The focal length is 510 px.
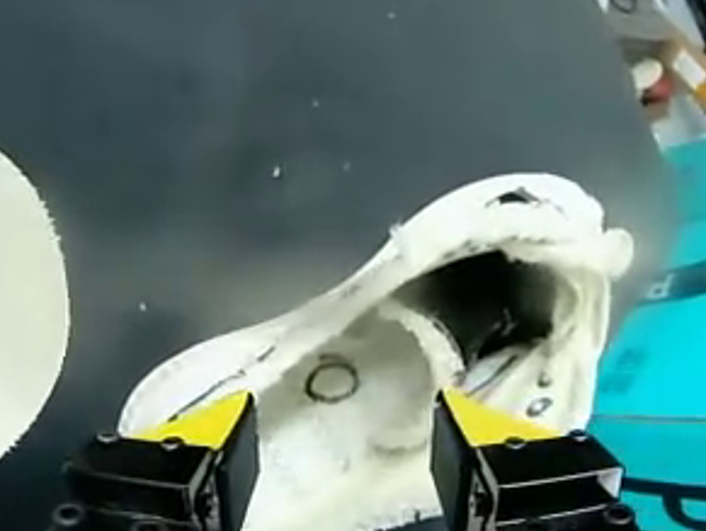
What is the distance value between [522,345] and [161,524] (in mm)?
166

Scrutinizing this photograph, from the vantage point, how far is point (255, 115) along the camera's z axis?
0.702 feet

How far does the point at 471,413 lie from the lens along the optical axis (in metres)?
0.107

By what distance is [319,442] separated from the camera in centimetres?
19.5

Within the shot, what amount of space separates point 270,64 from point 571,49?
0.271 metres

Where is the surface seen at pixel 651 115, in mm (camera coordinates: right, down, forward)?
(1078, -516, 1563)

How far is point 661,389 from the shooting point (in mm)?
259

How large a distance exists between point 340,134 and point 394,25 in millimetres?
82

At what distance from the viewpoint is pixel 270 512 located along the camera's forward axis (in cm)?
16.8

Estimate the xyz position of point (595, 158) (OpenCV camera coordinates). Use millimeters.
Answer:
(187, -79, 357)

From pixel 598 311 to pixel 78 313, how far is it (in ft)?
0.651

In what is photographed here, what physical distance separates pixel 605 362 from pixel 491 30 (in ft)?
0.784

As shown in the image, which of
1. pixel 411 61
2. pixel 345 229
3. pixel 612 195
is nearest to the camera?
pixel 345 229

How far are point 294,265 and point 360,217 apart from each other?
41 mm

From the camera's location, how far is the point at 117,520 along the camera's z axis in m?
0.073

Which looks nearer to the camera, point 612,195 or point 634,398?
point 634,398

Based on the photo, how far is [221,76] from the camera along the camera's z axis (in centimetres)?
20.7

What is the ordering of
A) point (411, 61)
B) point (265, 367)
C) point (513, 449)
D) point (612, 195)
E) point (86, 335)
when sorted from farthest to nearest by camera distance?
point (612, 195) → point (411, 61) → point (86, 335) → point (265, 367) → point (513, 449)

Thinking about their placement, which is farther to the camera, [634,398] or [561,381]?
[634,398]

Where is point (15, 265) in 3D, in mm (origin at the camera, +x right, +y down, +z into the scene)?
(-56, 1, 72)

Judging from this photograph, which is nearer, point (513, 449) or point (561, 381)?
point (513, 449)

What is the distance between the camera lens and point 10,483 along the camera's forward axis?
14.6 cm

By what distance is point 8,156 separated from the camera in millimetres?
158
